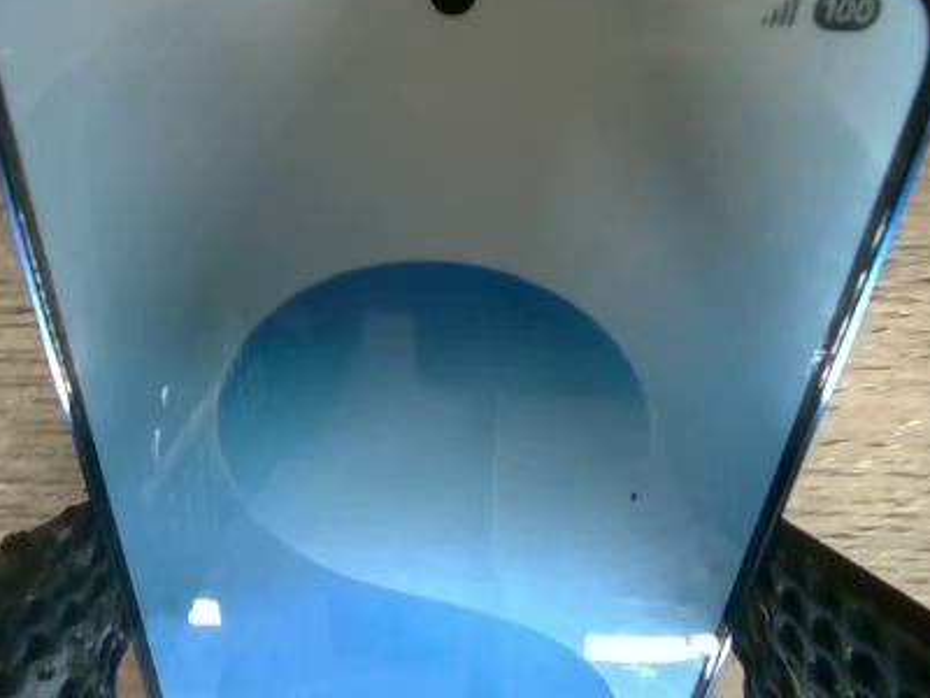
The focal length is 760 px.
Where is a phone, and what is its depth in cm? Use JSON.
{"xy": [456, 171], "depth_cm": 6.3}
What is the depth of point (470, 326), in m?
0.070
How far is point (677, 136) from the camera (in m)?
0.061
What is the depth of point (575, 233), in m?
0.065
